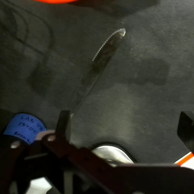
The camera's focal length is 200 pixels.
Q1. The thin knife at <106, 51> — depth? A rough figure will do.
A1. 23 centimeters

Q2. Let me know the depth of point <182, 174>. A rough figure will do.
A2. 9 centimeters

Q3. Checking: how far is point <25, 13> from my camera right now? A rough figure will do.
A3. 22 centimeters

